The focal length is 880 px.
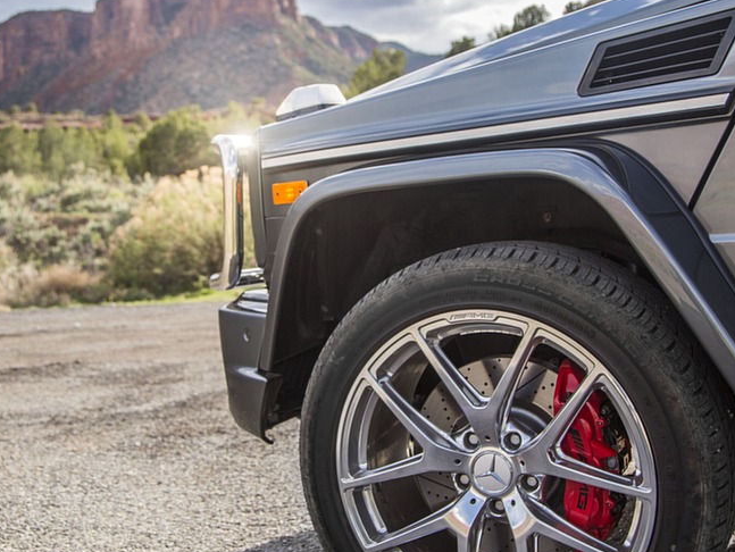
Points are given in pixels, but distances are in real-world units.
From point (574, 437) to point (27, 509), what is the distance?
2.39 meters

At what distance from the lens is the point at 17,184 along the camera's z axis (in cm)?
3022

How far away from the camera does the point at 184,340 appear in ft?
26.1

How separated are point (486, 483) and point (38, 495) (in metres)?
2.38

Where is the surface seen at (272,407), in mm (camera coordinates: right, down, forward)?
(-288, 399, 2697)

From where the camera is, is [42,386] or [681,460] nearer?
[681,460]

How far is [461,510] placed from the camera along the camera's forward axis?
2.08m

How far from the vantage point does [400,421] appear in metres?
2.20

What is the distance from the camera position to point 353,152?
7.99 feet

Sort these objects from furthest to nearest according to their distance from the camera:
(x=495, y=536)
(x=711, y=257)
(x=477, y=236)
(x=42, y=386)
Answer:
(x=42, y=386) → (x=477, y=236) → (x=495, y=536) → (x=711, y=257)

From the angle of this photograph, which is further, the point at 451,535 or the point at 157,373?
the point at 157,373

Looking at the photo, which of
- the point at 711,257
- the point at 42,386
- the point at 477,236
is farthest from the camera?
the point at 42,386

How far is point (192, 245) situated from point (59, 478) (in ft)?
30.1

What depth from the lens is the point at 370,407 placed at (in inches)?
88.3

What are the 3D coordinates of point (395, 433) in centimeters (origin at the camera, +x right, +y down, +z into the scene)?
(8, 44, 243)

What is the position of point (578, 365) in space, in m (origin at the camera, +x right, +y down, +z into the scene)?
(0.50, 0.21, 2.05)

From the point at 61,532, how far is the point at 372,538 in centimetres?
158

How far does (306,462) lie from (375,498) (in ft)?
0.66

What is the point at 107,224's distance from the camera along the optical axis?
17774 millimetres

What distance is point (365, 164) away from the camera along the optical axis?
2418mm

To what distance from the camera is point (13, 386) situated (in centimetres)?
614

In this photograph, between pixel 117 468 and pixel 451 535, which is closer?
pixel 451 535

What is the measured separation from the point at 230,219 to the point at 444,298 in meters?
1.05
